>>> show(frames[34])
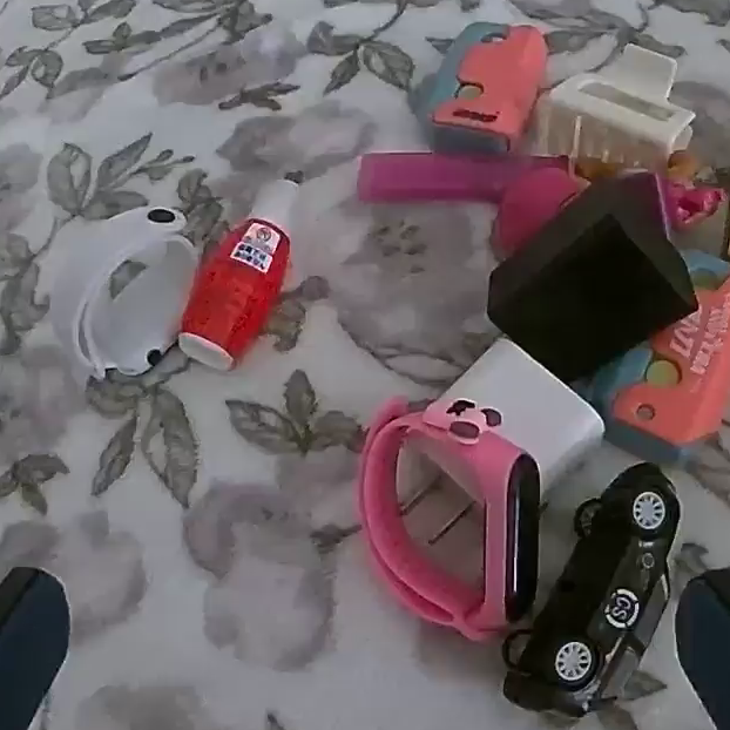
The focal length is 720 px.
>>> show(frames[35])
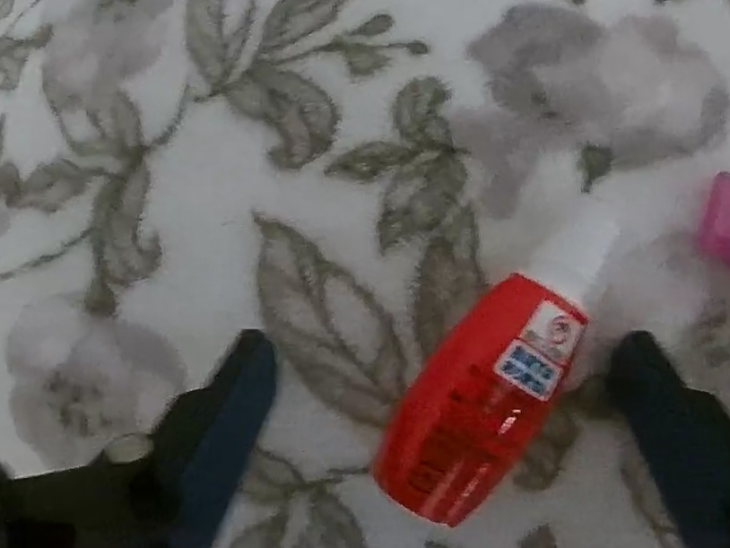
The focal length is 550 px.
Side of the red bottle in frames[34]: left.
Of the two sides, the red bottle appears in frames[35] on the right.
